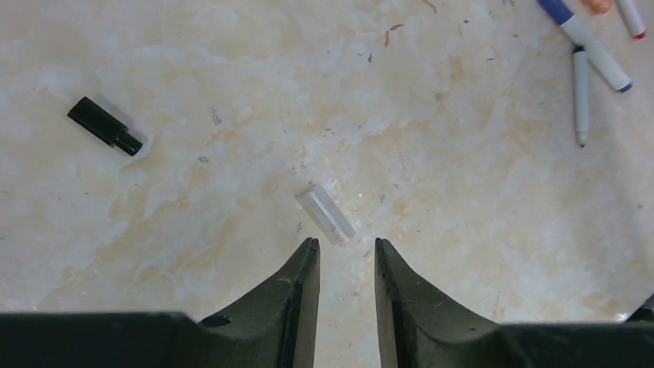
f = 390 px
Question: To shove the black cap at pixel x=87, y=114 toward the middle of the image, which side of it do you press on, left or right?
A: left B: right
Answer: A

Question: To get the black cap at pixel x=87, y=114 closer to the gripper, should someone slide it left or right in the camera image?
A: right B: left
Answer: A

